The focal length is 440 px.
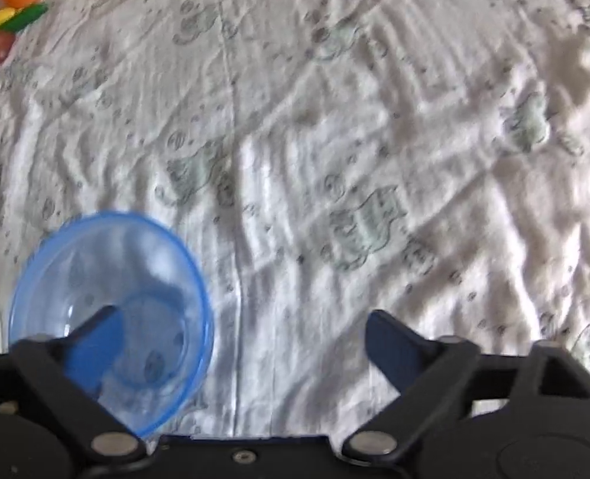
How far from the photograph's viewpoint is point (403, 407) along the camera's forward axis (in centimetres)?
6.9

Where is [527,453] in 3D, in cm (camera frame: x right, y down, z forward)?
(3.5, 3.2, 5.2)

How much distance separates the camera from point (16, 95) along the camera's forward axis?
1.033ft

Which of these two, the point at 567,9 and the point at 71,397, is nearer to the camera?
the point at 71,397

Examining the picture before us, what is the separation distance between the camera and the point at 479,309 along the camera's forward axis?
183 mm

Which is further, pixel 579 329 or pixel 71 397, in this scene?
pixel 579 329

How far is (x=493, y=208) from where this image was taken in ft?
0.642

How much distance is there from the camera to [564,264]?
178 mm

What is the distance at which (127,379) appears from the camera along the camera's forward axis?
0.670ft

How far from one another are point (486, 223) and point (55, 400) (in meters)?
0.188

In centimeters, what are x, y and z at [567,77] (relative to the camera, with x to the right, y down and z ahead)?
(16.3, -8.9, 20.8)

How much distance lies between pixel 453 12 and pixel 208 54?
169 millimetres

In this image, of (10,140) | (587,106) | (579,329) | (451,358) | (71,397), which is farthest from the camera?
(10,140)

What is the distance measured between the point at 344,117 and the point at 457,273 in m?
0.103

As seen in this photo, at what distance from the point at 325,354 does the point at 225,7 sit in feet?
0.838

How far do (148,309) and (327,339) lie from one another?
0.093 m

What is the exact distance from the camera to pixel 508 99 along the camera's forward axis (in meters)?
0.213

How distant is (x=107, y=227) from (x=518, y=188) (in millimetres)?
200

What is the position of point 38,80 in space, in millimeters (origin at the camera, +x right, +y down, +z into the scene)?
(-217, -135, 310)

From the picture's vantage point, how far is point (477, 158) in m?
0.207

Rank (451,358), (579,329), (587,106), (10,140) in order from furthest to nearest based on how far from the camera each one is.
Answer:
1. (10,140)
2. (587,106)
3. (579,329)
4. (451,358)

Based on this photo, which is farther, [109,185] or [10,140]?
[10,140]

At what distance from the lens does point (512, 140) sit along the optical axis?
0.672 ft
